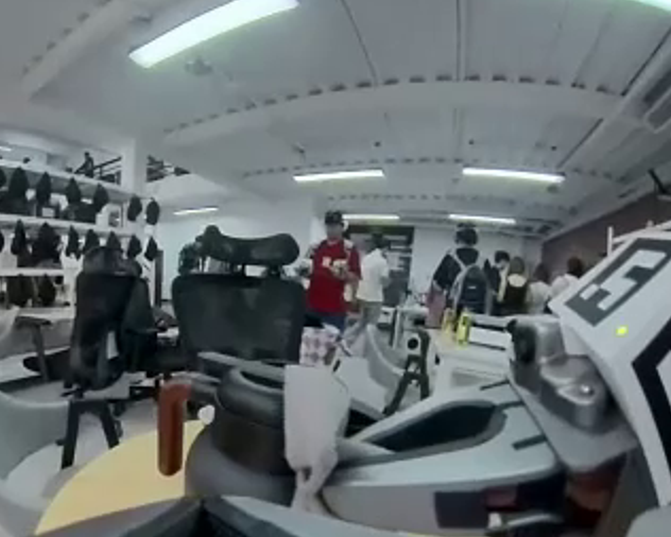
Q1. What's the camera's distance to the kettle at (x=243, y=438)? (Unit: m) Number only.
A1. 0.17

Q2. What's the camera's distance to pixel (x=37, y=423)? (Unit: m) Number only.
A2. 0.51

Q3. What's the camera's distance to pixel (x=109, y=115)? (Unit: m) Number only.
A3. 2.99

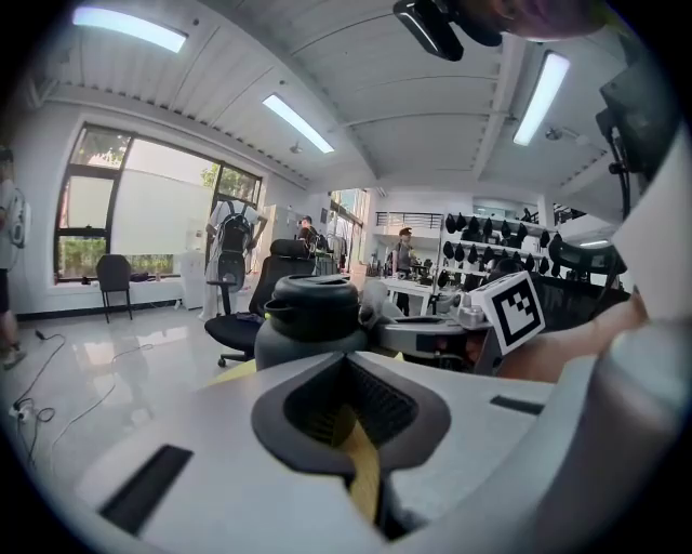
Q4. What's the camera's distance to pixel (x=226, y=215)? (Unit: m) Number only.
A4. 1.56

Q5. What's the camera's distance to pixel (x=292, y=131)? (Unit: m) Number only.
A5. 2.11

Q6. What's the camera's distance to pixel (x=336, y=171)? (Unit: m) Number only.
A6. 3.47

